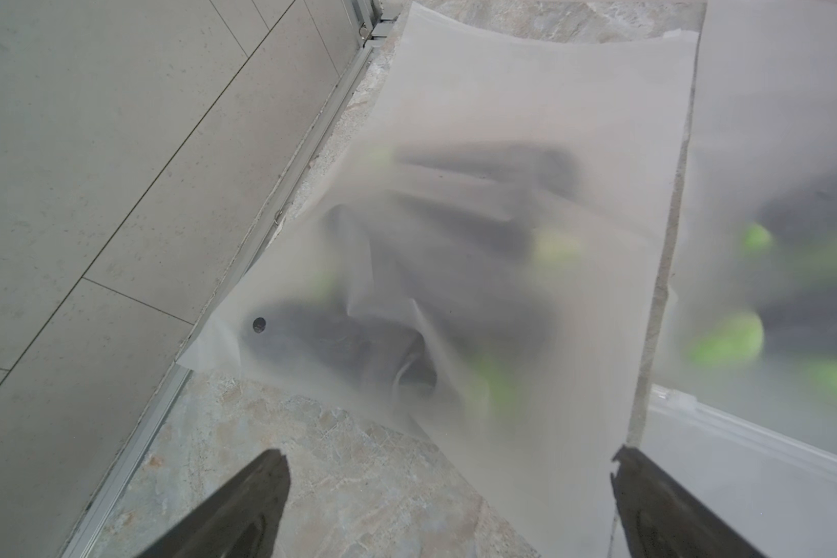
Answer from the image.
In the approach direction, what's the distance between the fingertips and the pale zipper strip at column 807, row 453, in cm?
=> The forward distance from the fingertips along the tool axis to the pale zipper strip at column 807, row 453 is 3.8 cm.
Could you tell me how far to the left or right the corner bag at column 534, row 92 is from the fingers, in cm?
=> The horizontal offset in the image from the tool tip to the corner bag at column 534, row 92 is 6.4 cm right.
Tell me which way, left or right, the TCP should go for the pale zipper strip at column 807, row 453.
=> Measured against the claw, the pale zipper strip at column 807, row 453 lies right.
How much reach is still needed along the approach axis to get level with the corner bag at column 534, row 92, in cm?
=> Ignoring sideways offset, the corner bag at column 534, row 92 is ahead of the fingertips along the gripper's pointing direction by 23.5 cm.
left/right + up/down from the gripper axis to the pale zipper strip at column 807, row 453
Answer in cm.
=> The in-plane displacement from the gripper axis to the pale zipper strip at column 807, row 453 amounts to 15.7 cm right and 4.9 cm down.
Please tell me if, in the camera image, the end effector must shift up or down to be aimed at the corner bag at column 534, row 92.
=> To point straight at the corner bag at column 534, row 92, the robot's hand shifts in its camera picture up.
